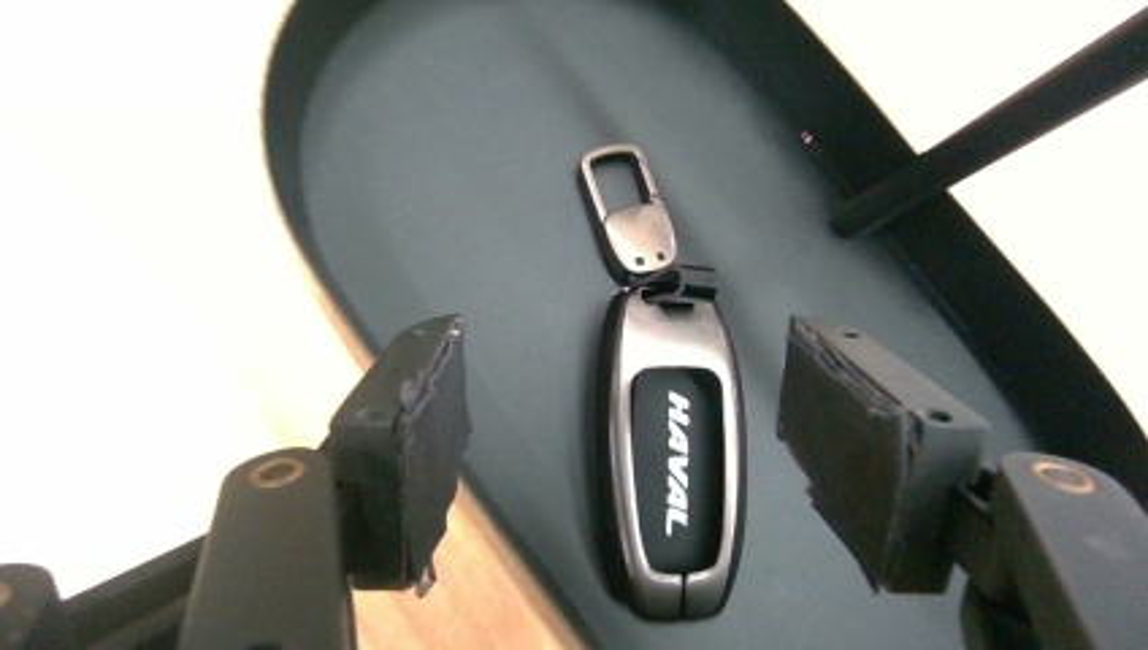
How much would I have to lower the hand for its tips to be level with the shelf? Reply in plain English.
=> I'd estimate 2.4 in.
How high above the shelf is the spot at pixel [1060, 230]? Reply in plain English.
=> Its height is 0.0 in.
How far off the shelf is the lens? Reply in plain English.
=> It's 6.7 in up.
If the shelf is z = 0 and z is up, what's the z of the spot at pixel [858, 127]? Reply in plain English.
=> Its height is 0.8 in.
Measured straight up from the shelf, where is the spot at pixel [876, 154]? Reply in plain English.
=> Its height is 0.8 in.
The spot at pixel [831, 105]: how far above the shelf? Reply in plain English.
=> It's 0.7 in up.
